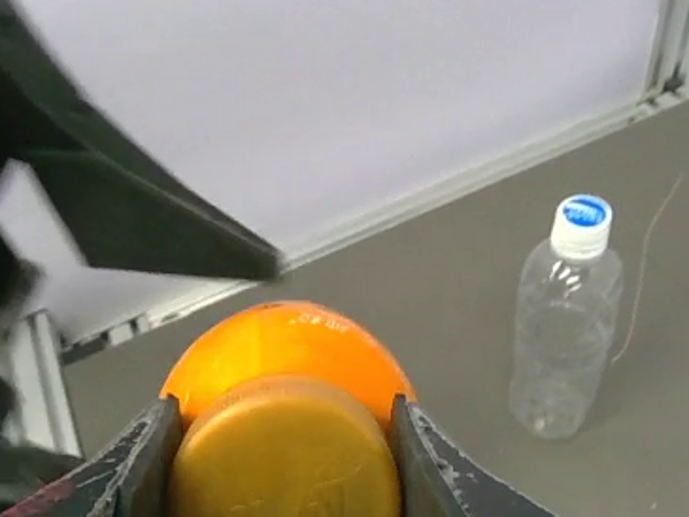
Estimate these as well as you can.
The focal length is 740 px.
Would the bottle at column 571, row 282 fit inside a box that only just holds the cap at column 584, row 216?
Answer: no
Cropping away the half of the image without the bottle at column 571, row 282, which half would be kept, right or left?
Answer: right
